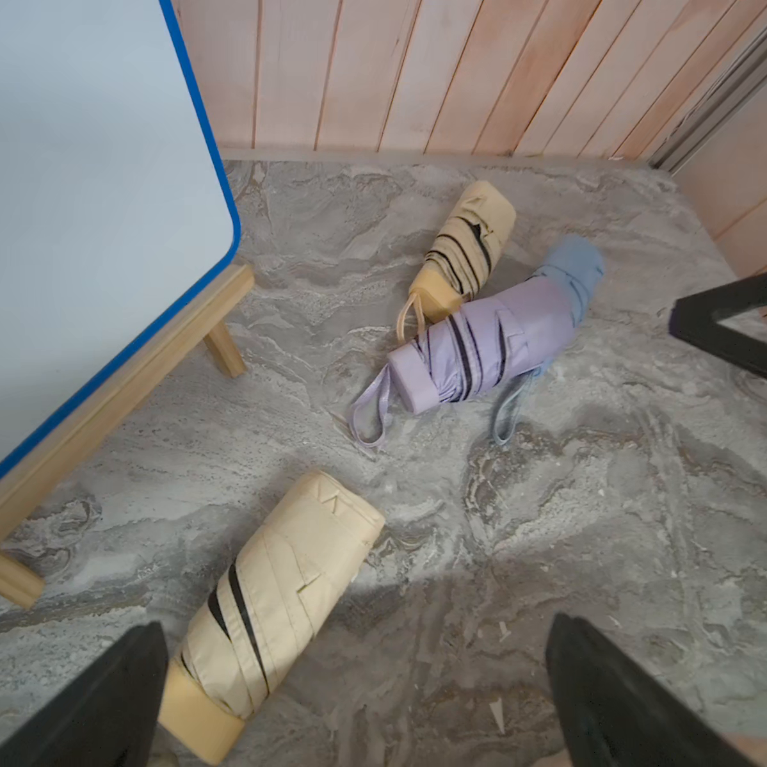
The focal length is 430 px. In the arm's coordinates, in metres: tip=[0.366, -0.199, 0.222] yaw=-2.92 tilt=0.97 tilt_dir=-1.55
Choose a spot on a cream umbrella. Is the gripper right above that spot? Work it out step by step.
Cream umbrella: pixel (280, 599)
Where the gripper would land: (276, 631)
Gap right in the picture ≈ 0.000 m
Gap up in the picture ≈ 0.015 m
Picture right, in the arm's axes = (cos(yaw), sin(yaw)) = (cos(-2.92), sin(-2.92)) = (-0.976, -0.220)
Picture up, in the arm's axes = (-sin(yaw), cos(yaw)) = (0.220, -0.976)
Move = gap right * picture right + gap up * picture up = 0.000 * (-0.976, -0.220) + 0.015 * (0.220, -0.976) = (0.003, -0.015) m
Goal = tip + move = (0.366, -0.199) + (0.003, -0.015) = (0.369, -0.214) m
Distance to move = sqrt(0.003^2 + (-0.015)^2) = 0.015 m
Lined up (within 0.02 m)? 0.015 < 0.02, so yes
